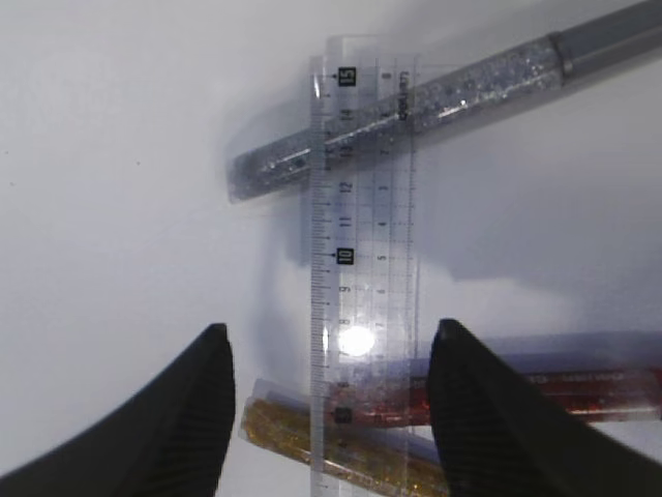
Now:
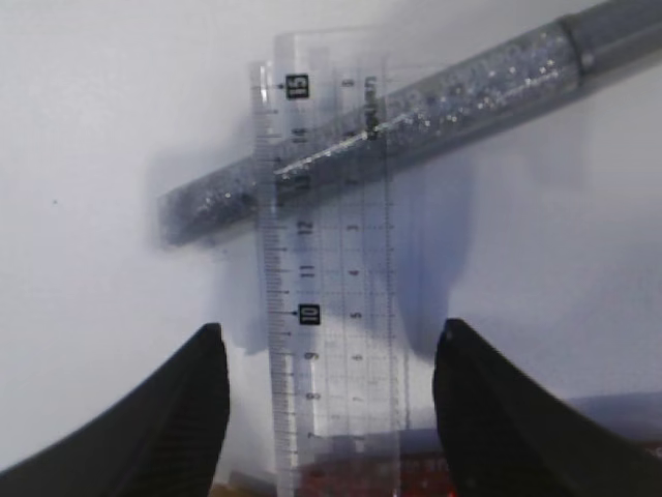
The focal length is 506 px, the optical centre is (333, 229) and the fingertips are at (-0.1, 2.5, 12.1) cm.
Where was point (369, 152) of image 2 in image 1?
[399, 130]
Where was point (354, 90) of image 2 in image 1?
[390, 81]
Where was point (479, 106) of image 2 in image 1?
[486, 97]
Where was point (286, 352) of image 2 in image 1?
[324, 286]
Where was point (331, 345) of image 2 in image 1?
[361, 281]
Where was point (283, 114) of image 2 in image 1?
[334, 97]
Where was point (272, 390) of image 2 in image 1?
[311, 316]
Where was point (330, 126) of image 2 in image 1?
[370, 108]
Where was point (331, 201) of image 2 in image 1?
[368, 167]
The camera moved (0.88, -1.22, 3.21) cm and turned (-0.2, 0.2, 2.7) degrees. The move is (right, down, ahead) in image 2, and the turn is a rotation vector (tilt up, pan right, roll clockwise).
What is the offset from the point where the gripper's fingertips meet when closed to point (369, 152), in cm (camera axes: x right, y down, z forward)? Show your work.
Same point in image 1: (399, 130)
Lens distortion: small
Corrected for the turn = (399, 130) rotated by (0.2, -0.2, -2.7) degrees = (392, 125)
Shift in y = 125 − 152 = -27 px
Pixels from centre = 125 − 229 = -104 px
Depth = (focal length × move down − pixels from centre × move ahead) / shift = (506 × (-1.22) − (-104) × 3.21) / (-27) = (-617.32 − (-333.84)) / (-27) = -283.48 / (-27) = 10.5 cm
Right of the camera = (x − centre x) × depth / focal length = (369 − 333) × 10.5 / 506 = 0.7 cm
Down from the camera = (y − centre y) × depth / focal length = (152 − 229) × 10.5 / 506 = -1.6 cm
Offset = (right, down, depth) − fingertips = (0.7, -1.6, 10.5) − (-0.1, 2.5, 12.1) = (0.8, -4.1, -1.6) cm
Between the fingers? no
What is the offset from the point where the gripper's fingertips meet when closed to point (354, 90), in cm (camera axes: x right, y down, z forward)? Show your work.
Same point in image 1: (390, 81)
Lens distortion: small
Corrected for the turn = (390, 81) rotated by (0.2, -0.2, -2.7) degrees = (381, 77)
Shift in x = 381 − 354 = 27 px
Pixels from centre = 381 − 333 = 48 px
Depth = (focal length × move right − pixels from centre × move ahead) / shift = (506 × 0.88 − 48 × 3.21) / 27 = (445.28 − 154.08) / 27 = 291.2 / 27 = 10.8 cm
Right of the camera = (x − centre x) × depth / focal length = (354 − 333) × 10.8 / 506 = 0.4 cm
Down from the camera = (y − centre y) × depth / focal length = (90 − 229) × 10.8 / 506 = -3.0 cm
Offset = (right, down, depth) − fingertips = (0.4, -3.0, 10.8) − (-0.1, 2.5, 12.1) = (0.5, -5.5, -1.3) cm
Between the fingers? no
